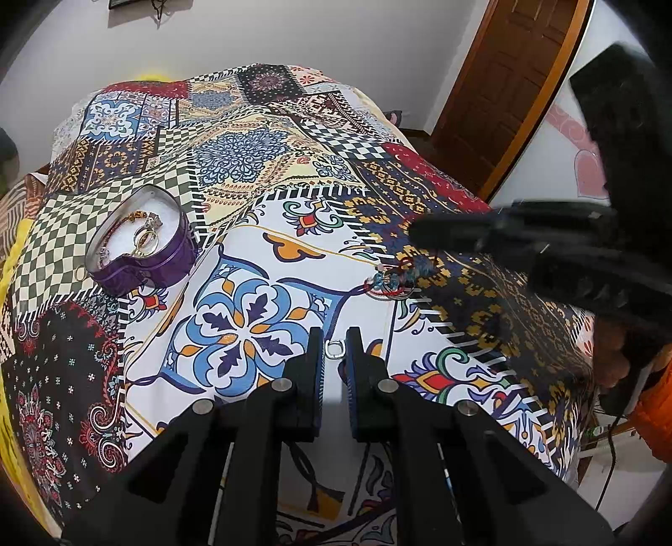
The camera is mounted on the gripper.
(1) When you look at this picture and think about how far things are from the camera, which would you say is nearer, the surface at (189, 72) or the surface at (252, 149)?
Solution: The surface at (252, 149).
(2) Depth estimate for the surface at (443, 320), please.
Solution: 14.3 cm.
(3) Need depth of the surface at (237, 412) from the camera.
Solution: 6.7 cm.
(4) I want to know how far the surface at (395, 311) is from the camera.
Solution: 14.5 cm.
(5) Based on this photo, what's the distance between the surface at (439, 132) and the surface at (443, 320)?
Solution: 215.8 cm.
